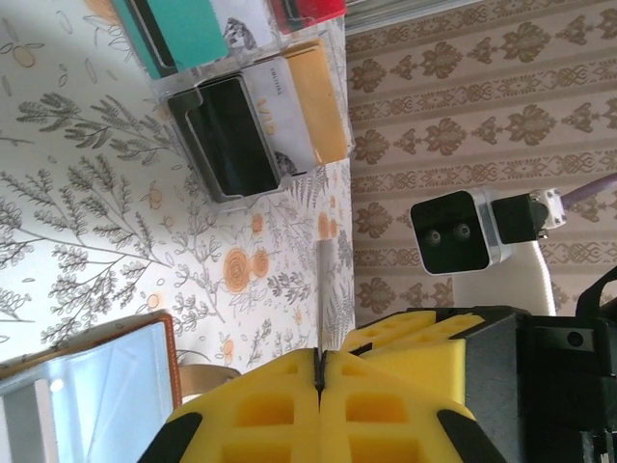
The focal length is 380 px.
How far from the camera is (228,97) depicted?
0.257 m

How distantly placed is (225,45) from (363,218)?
50.8cm

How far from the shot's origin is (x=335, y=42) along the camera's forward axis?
616 millimetres

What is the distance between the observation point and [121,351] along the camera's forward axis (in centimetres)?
20.6

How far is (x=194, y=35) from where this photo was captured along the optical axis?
0.785 ft

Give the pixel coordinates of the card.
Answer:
(322, 289)

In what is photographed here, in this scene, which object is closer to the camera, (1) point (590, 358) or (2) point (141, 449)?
(1) point (590, 358)

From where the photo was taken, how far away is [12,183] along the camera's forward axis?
0.171 m

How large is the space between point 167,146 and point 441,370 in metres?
0.225

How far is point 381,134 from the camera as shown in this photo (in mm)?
714

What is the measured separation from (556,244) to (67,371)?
64.9cm

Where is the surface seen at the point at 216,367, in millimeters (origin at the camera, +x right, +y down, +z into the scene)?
(-67, 95, 265)

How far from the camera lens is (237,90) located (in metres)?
0.254

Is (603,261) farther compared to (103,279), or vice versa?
(603,261)

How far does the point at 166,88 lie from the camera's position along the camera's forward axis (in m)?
0.255

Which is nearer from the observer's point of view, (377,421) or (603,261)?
(377,421)

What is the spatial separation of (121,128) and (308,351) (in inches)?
7.96

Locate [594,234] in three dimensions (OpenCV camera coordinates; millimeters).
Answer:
(430, 4, 566)

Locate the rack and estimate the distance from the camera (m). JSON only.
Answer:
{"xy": [251, 106], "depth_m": 0.261}
